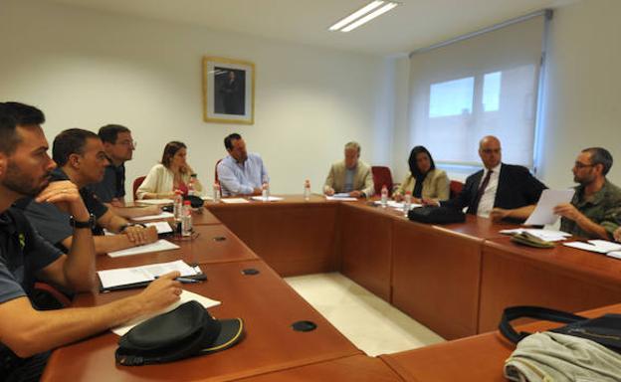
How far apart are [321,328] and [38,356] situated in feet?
2.92

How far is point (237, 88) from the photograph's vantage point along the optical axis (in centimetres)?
502

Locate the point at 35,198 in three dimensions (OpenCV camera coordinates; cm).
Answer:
(-83, 2, 116)

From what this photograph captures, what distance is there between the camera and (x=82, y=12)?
4.18 meters

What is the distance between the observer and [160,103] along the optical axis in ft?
15.3

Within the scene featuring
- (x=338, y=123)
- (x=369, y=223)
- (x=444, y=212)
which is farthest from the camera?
(x=338, y=123)

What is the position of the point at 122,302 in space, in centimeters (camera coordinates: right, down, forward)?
(-50, 30, 102)

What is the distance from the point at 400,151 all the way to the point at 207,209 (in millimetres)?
3752

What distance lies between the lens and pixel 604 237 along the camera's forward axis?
216 centimetres

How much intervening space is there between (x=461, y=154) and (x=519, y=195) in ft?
7.25

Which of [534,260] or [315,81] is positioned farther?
[315,81]

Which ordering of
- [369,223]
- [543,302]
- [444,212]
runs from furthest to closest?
1. [369,223]
2. [444,212]
3. [543,302]

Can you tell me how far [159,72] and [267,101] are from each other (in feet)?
4.57

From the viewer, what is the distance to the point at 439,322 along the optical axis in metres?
2.50

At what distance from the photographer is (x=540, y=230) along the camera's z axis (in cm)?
232

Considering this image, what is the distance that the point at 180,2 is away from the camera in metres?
3.90

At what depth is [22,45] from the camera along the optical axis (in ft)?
13.2

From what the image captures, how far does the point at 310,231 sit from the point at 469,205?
1409 mm

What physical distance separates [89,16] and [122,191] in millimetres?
2236

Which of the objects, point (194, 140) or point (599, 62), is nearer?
point (599, 62)

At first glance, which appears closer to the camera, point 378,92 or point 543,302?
point 543,302

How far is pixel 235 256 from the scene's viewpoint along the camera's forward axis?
1722 millimetres

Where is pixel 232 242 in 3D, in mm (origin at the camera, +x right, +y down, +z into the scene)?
(-406, 266, 1988)
